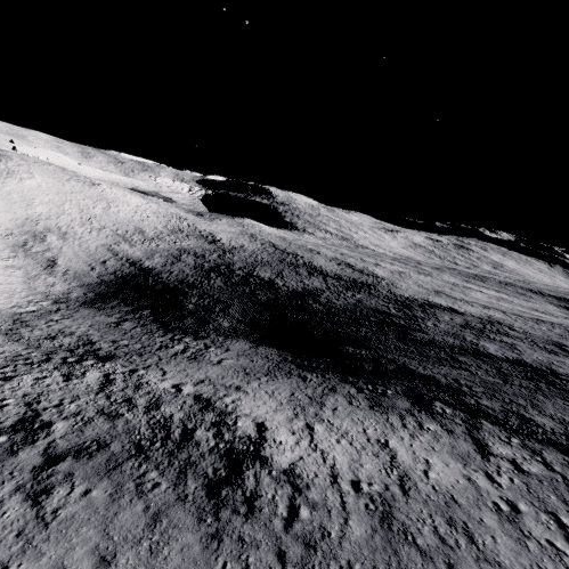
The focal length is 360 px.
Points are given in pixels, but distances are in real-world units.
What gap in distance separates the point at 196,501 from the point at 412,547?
747cm

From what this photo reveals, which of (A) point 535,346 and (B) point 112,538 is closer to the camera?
(B) point 112,538

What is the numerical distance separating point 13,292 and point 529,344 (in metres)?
68.7

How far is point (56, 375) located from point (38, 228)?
5990 centimetres

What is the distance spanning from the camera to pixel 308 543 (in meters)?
11.1

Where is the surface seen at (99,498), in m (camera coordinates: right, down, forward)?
(-6.13, 7.22, 12.21)

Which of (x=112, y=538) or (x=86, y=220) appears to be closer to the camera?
(x=112, y=538)

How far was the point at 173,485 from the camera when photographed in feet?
44.0

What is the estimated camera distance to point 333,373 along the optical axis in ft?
103

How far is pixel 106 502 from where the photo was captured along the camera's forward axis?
12.1 m

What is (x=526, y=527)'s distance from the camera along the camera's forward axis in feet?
42.4

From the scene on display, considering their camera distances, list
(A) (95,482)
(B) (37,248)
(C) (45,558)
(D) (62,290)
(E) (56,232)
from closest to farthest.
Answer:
1. (C) (45,558)
2. (A) (95,482)
3. (D) (62,290)
4. (B) (37,248)
5. (E) (56,232)

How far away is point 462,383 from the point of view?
30.1 metres

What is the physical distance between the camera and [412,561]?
10.7m

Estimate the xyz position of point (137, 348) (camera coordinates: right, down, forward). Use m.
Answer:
(-13.86, 6.26, 35.34)

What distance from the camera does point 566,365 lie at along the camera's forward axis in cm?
3829

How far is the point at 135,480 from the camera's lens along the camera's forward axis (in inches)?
529

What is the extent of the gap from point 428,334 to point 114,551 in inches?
1714

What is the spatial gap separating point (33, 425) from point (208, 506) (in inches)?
385

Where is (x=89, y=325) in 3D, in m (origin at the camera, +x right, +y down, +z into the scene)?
(-21.85, 4.87, 42.43)

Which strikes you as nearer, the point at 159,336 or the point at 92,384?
the point at 92,384

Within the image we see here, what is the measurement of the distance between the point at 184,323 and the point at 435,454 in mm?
36198

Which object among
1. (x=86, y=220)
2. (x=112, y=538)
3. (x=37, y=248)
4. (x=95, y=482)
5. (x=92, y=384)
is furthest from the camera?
(x=86, y=220)
